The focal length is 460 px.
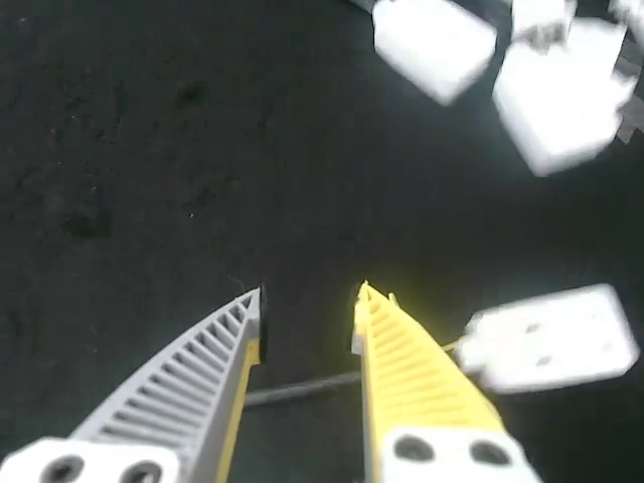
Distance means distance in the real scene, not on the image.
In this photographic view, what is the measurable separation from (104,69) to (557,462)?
25.8 centimetres

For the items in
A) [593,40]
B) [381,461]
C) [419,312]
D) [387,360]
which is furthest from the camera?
[593,40]

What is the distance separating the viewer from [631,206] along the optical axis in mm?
194

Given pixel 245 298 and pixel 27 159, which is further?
pixel 27 159

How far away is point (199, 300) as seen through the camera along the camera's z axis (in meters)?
0.19

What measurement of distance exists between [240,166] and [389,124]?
0.07 m

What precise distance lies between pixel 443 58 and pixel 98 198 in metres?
0.16

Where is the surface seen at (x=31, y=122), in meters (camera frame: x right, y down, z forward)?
(-0.132, -0.054, 0.218)

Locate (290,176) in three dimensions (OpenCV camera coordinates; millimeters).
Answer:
(-9, -26, 204)

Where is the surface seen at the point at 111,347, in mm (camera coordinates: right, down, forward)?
(-80, 45, 184)

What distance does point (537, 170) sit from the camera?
201mm

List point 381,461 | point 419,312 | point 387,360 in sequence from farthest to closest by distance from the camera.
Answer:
1. point 419,312
2. point 387,360
3. point 381,461

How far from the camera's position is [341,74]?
220 millimetres

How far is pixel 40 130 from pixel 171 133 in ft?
0.20

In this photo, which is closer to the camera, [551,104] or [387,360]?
[387,360]

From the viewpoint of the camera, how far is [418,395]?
9.4cm

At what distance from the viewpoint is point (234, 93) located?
0.22 m

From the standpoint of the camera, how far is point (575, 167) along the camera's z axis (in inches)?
7.90

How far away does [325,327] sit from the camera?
0.18 metres

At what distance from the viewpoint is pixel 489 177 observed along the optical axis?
201 millimetres

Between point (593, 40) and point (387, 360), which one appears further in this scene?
point (593, 40)

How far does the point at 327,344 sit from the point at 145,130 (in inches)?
5.09

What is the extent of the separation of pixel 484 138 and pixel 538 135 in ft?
0.07
